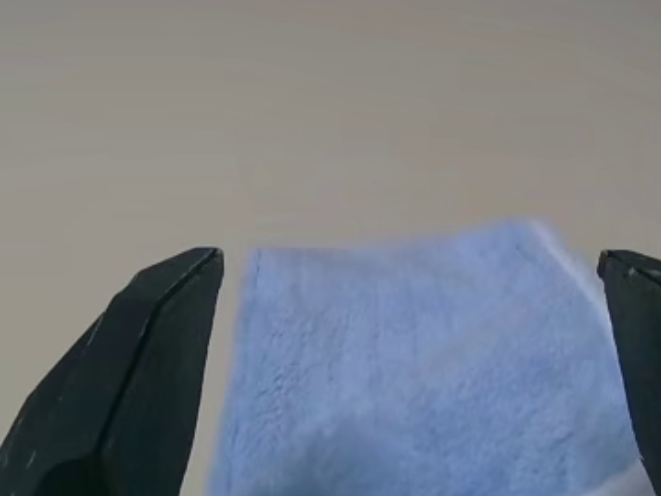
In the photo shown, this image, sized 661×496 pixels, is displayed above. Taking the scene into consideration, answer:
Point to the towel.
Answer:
(414, 362)

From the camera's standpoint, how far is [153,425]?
0.09 m

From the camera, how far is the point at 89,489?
0.08 m

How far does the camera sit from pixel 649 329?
10.5 centimetres

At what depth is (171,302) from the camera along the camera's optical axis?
10.1 centimetres

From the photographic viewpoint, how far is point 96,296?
0.29m

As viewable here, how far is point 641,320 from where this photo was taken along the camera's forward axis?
107mm

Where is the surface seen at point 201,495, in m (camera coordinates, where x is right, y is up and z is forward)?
(-0.036, -0.069, 0.206)

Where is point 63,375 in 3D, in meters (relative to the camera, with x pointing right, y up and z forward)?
(-0.032, -0.015, 0.086)

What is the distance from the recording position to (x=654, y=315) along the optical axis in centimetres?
10.3

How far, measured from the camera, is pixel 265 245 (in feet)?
1.05
